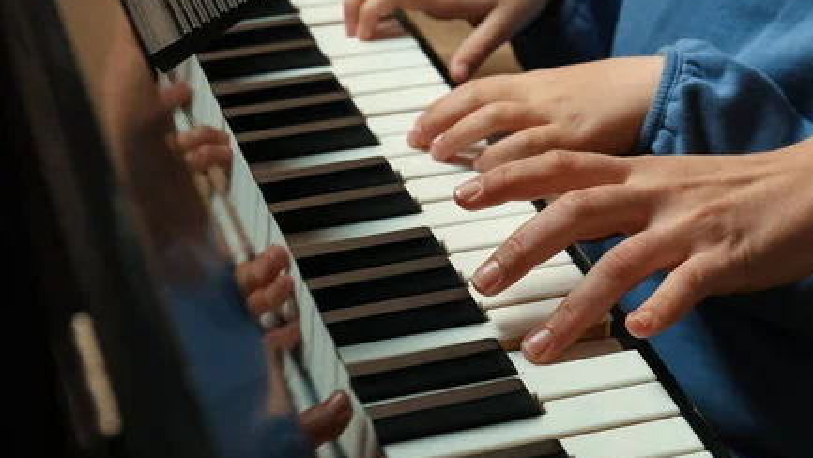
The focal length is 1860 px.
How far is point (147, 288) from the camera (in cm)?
74.7
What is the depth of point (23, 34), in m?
0.828
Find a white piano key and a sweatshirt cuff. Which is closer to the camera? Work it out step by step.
White piano key: pixel (541, 425), depth ≈ 87.9 cm
Sweatshirt cuff: pixel (661, 100), depth ≈ 104.4 cm
Compare the depths: 87.9 < 104.4
Closer: white piano key
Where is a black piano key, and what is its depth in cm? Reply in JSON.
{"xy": [453, 412], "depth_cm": 87.0}
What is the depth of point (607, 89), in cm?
106.0
